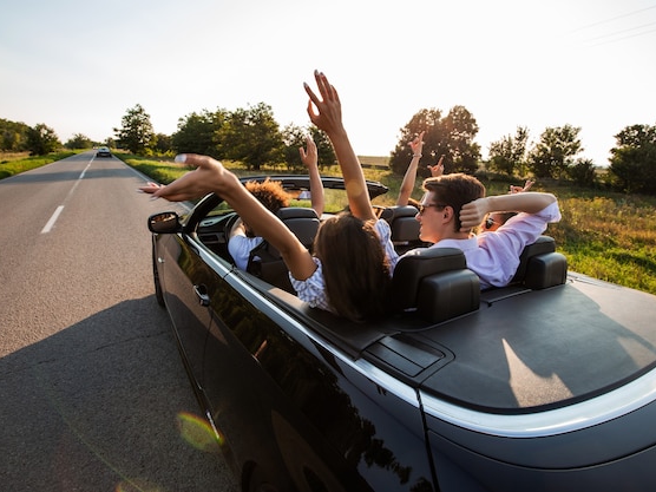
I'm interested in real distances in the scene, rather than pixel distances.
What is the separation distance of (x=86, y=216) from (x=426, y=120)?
155 ft

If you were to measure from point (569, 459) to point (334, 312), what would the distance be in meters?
0.81

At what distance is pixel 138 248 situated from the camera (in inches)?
244

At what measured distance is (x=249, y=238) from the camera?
2.42m

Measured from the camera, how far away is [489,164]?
51801 mm

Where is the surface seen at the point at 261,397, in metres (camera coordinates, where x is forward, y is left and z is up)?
(1.38, 0.26, -0.59)

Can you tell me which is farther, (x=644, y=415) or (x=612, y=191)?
(x=612, y=191)

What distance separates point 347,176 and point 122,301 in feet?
11.0

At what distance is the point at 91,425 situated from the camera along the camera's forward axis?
228 cm

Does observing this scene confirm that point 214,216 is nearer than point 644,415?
No

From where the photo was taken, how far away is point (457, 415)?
0.89 metres

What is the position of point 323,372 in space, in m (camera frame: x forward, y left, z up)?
(1.15, 0.01, -0.41)

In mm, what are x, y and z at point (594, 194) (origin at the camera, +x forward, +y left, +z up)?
(35493, -26166, 5119)

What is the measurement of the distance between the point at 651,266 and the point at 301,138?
101 feet

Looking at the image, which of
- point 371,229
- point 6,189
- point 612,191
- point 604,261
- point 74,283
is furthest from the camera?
point 612,191

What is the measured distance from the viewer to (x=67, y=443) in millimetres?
2145

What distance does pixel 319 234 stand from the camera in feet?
4.82

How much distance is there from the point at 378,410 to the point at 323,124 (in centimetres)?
146

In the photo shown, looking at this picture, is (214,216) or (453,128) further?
(453,128)

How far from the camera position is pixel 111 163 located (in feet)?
124

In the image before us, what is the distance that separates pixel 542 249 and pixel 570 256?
5317 mm

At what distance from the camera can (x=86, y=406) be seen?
2444 millimetres

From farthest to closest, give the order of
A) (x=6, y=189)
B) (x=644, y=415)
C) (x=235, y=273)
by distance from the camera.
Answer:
(x=6, y=189) → (x=235, y=273) → (x=644, y=415)
